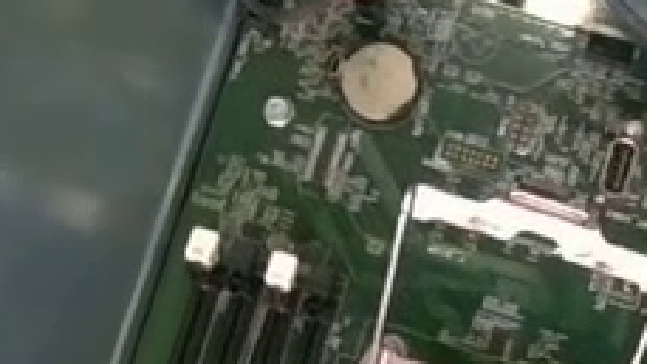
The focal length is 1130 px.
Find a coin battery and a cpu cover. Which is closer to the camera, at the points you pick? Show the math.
Coin battery: at (377, 86), depth ~ 28.7 cm
Cpu cover: at (546, 229), depth ~ 24.1 cm
Compare the depths: 24.1 < 28.7
Closer to the camera: cpu cover
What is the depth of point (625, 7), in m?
0.299
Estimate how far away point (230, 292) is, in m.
0.283
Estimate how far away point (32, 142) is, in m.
0.203
